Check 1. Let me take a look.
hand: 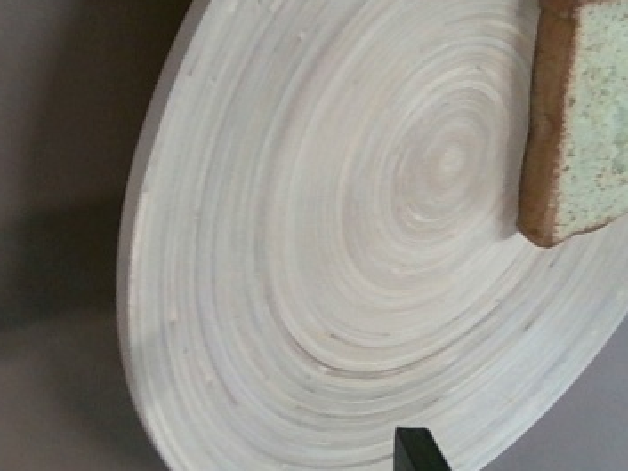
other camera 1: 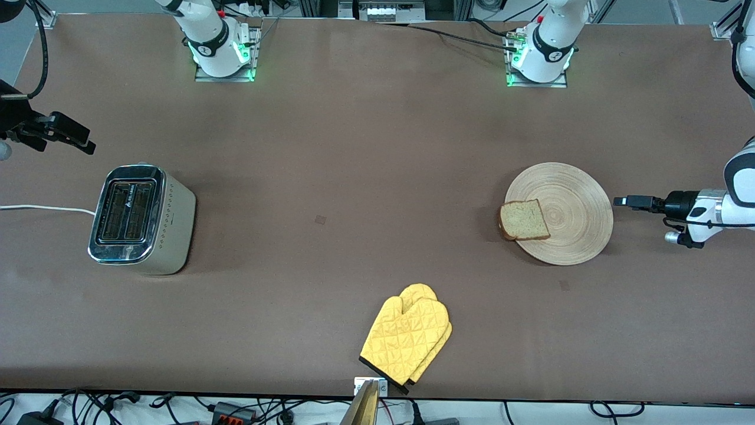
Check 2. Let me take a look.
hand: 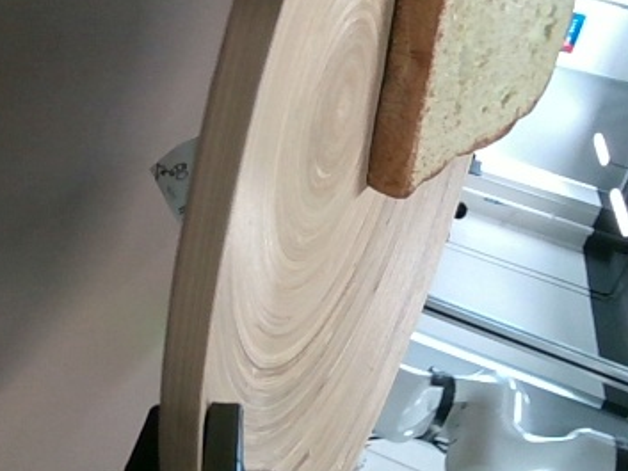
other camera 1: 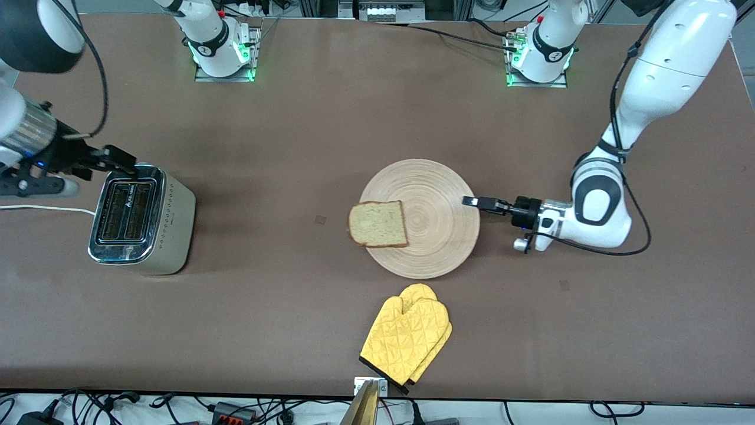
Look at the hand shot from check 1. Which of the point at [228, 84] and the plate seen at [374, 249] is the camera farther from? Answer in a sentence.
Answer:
I'd go with the plate seen at [374, 249].
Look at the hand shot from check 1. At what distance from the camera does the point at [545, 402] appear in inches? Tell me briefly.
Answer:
14.2 inches, roughly.
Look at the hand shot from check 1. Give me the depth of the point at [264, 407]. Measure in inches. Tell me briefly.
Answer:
Maybe 9.9 inches.
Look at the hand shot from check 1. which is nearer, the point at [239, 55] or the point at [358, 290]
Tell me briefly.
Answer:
The point at [239, 55].
